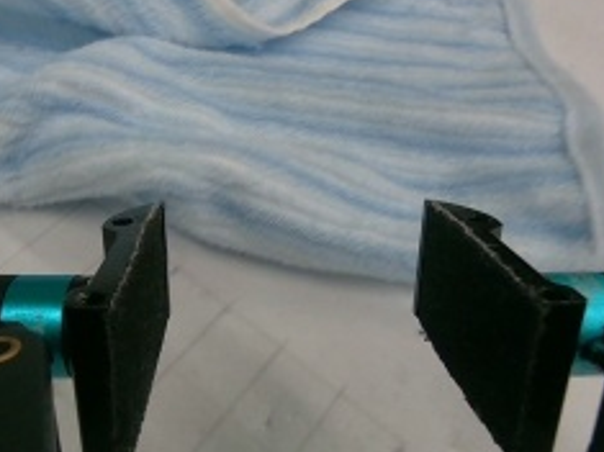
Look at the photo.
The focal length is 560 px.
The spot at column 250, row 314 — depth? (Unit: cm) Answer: 16
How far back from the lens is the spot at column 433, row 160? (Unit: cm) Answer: 19
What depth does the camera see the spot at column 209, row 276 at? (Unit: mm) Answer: 164
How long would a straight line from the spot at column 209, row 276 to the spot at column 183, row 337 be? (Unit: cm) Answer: 2
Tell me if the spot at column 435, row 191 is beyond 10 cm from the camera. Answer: Yes.
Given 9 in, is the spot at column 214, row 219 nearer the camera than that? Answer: Yes.
